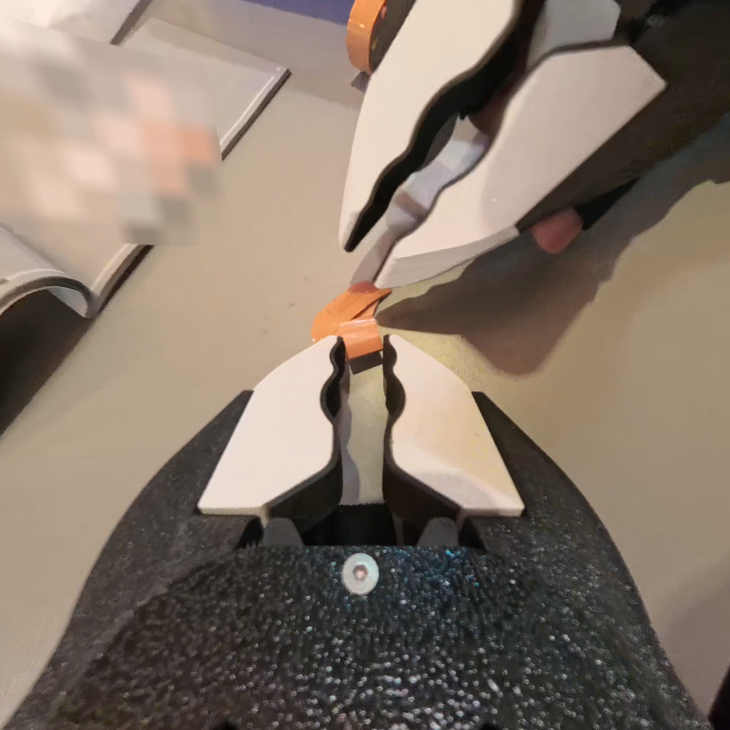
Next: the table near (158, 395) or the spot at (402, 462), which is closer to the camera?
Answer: spot at (402, 462)
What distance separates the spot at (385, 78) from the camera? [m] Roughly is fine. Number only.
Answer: 0.10
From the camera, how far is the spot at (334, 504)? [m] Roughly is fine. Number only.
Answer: 0.08
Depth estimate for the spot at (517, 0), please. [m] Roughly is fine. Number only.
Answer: 0.08
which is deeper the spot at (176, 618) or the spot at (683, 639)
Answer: spot at (683, 639)
